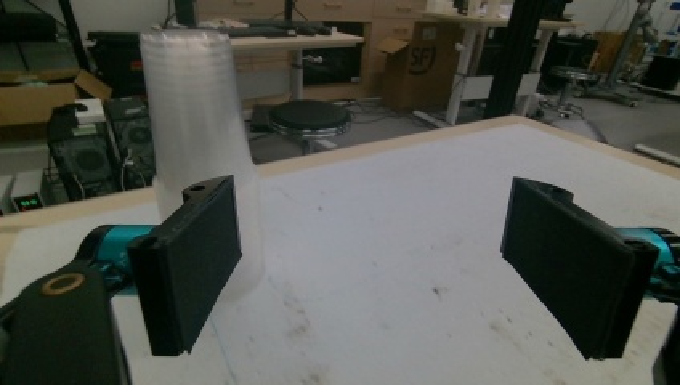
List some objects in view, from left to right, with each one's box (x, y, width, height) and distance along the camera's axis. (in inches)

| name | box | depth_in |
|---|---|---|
| white desk | [0, 117, 680, 268] | 12.6 |
| brown cardboard box | [0, 71, 112, 72] | 70.3 |
| clear plastic cup stack | [140, 29, 123, 269] | 8.0 |
| white desk | [231, 32, 133, 67] | 74.8 |
| black round stool | [269, 99, 82, 55] | 49.1 |
| brown cardboard box | [378, 21, 85, 88] | 103.6 |
| white desk | [422, 11, 154, 114] | 88.9 |
| black round stool | [540, 66, 60, 51] | 101.4 |
| brown cardboard box | [592, 32, 53, 40] | 149.6 |

